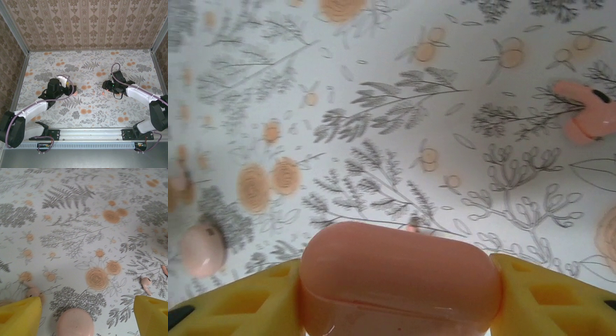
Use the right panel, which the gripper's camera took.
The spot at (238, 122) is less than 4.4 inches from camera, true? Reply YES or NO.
NO.
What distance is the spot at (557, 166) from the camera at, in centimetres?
Approx. 13.1 centimetres.
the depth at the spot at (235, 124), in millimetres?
Approx. 240 millimetres.
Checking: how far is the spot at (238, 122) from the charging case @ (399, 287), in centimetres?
Approx. 22.8 centimetres.
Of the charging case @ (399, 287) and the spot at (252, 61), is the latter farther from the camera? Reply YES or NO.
YES.
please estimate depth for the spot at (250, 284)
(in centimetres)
Approx. 7.3 centimetres.
